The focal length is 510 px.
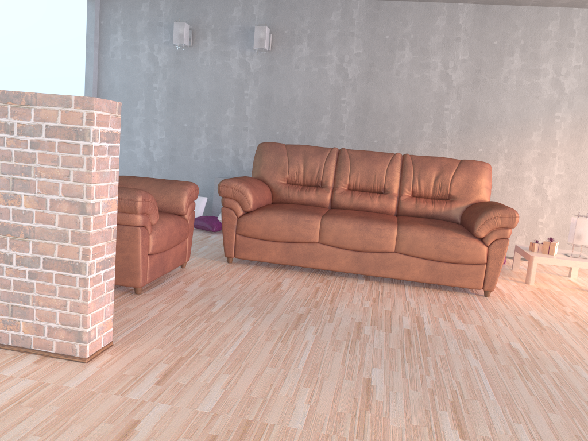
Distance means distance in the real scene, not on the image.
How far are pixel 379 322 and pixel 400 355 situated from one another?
44 cm

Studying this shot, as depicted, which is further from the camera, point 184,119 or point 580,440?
point 184,119

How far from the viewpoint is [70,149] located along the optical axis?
1960 mm

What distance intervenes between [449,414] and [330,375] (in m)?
0.50

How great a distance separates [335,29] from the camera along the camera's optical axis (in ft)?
17.2

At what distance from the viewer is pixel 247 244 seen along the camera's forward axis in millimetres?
3883

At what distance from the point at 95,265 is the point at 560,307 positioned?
3.07 m

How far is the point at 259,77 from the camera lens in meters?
5.45

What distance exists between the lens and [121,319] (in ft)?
8.45

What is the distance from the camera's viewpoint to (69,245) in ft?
6.60

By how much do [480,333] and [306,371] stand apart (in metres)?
1.20

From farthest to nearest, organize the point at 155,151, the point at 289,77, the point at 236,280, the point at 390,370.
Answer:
the point at 155,151 > the point at 289,77 > the point at 236,280 > the point at 390,370

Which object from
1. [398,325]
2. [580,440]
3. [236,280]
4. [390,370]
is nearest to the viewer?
[580,440]

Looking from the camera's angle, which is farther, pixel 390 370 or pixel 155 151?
pixel 155 151

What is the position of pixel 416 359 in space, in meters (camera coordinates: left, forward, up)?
(-0.58, 2.40, -0.66)

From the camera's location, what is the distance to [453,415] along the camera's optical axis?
1.91m

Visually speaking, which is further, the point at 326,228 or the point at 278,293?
the point at 326,228

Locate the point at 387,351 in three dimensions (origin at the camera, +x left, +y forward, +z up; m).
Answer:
(-0.45, 2.47, -0.64)

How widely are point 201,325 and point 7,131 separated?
1249mm

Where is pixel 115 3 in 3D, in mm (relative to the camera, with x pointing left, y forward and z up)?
(1973, 5636, 2406)

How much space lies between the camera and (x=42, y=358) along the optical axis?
6.81ft

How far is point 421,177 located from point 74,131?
3.02 m

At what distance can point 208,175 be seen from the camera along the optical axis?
5.69 metres
